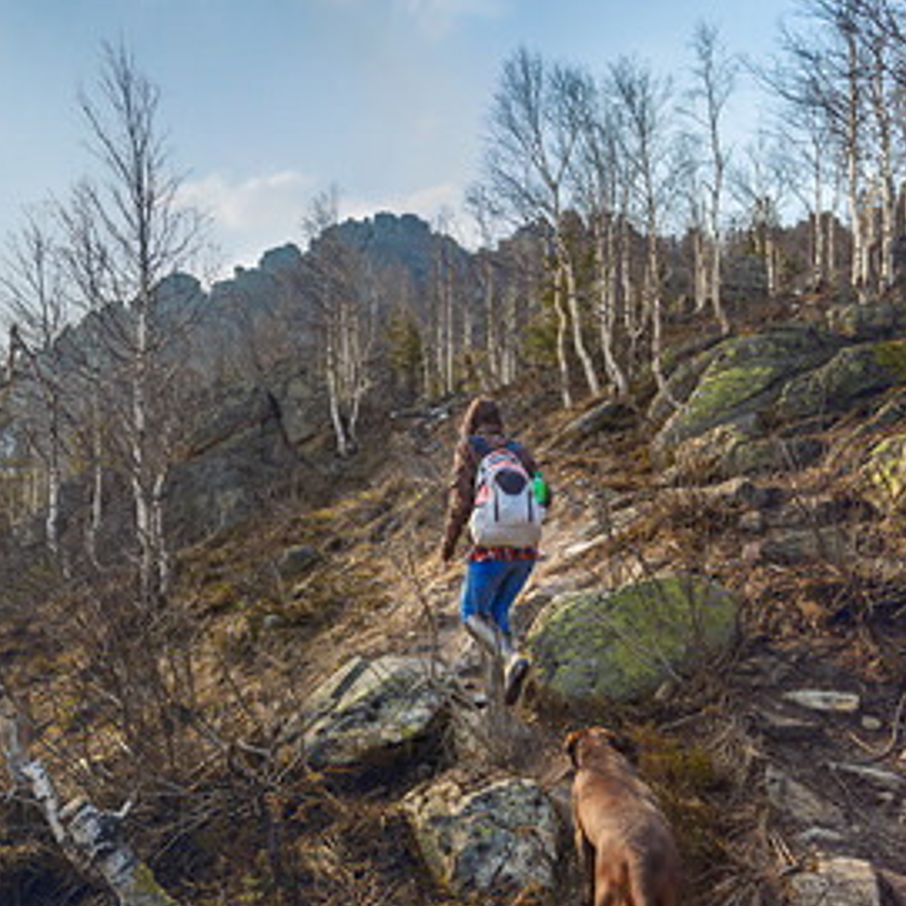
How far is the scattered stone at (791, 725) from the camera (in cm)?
333.6
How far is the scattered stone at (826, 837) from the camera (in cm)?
261.0
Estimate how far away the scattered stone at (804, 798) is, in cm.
282.6
